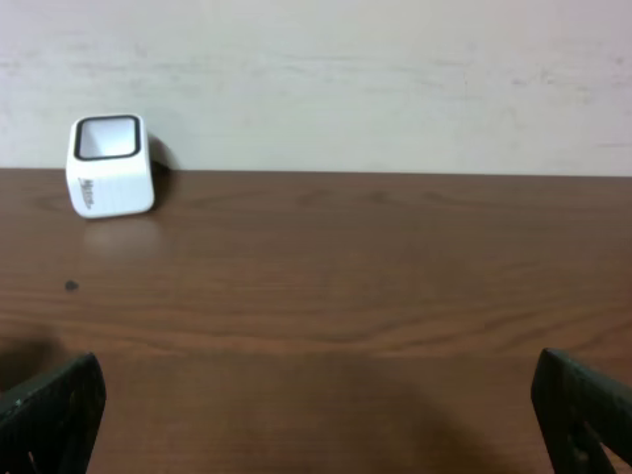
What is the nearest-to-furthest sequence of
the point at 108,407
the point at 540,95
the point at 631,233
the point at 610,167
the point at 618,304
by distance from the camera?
the point at 108,407 < the point at 618,304 < the point at 631,233 < the point at 540,95 < the point at 610,167

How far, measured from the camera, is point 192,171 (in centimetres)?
60.5

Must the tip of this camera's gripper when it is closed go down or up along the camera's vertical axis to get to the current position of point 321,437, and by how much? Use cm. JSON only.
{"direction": "down", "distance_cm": 8.8}

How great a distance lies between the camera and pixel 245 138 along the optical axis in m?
0.58

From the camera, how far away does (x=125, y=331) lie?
0.34 m

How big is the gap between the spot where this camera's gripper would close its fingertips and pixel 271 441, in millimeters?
187

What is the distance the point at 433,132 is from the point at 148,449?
1.631 feet

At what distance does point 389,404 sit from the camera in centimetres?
28.1

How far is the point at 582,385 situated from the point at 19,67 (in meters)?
0.67

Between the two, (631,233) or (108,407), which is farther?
(631,233)

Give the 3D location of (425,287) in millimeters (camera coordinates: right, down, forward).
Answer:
(99, 46, 388)

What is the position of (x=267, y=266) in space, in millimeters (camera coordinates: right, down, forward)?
(-46, 28, 412)

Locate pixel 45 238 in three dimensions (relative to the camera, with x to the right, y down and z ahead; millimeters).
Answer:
(-288, 2, 448)

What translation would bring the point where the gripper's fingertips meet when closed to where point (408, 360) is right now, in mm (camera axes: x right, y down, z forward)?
(69, 56, 220)

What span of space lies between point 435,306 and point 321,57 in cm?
33.9

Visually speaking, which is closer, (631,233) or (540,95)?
(631,233)

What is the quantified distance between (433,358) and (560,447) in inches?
9.32

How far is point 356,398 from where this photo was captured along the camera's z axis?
285 millimetres

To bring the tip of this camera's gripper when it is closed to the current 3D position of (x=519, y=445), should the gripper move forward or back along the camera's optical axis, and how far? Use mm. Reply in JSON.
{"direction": "forward", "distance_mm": 163}

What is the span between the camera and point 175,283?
1.272 ft

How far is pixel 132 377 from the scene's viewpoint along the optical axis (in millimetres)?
296

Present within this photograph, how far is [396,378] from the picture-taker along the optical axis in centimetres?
30.0

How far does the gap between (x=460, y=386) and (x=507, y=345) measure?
62 millimetres

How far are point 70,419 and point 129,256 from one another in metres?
0.37

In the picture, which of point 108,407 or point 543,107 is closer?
point 108,407

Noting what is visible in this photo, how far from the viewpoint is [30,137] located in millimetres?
582

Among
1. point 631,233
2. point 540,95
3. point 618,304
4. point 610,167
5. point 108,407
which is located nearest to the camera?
point 108,407
